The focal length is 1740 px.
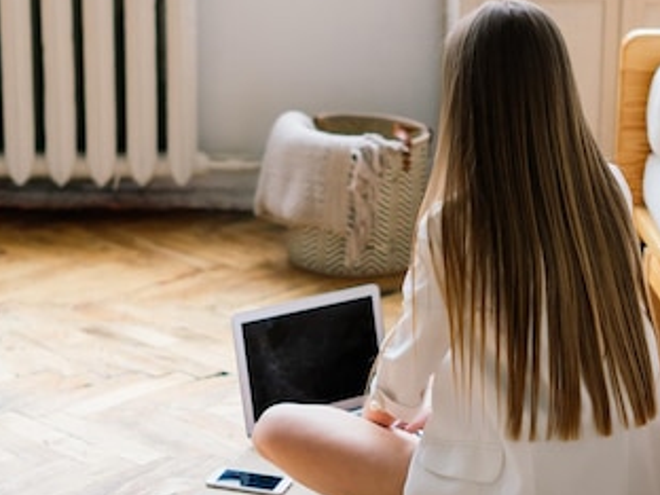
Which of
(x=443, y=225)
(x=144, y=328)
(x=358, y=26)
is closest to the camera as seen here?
(x=443, y=225)

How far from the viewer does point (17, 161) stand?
12.3 ft

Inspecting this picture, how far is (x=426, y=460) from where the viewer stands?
2.12 meters

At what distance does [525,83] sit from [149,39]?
1.75 meters

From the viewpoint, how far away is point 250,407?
8.36 ft

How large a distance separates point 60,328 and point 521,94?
137cm

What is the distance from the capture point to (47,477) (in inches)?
99.9

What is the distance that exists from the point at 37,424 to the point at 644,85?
3.86 ft

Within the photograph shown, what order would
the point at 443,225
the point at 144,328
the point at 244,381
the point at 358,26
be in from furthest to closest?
the point at 358,26 > the point at 144,328 > the point at 244,381 > the point at 443,225

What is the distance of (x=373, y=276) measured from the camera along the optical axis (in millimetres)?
3466

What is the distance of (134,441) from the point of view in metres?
2.66

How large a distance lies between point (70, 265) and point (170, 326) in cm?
44

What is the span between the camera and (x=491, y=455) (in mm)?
2086

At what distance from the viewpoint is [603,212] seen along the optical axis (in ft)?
6.82

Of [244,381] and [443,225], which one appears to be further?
[244,381]

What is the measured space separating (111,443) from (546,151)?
0.94 meters

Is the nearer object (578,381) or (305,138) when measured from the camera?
(578,381)

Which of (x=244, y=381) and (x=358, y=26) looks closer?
(x=244, y=381)

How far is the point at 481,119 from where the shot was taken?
2.04 meters

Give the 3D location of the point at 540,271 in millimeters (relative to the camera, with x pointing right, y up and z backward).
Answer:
(248, -29, -2047)

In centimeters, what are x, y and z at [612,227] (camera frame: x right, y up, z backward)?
(34, 2, -208)

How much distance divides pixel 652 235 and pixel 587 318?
899 millimetres

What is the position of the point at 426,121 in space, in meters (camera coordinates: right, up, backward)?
(0.22, 0.28, -3.93)
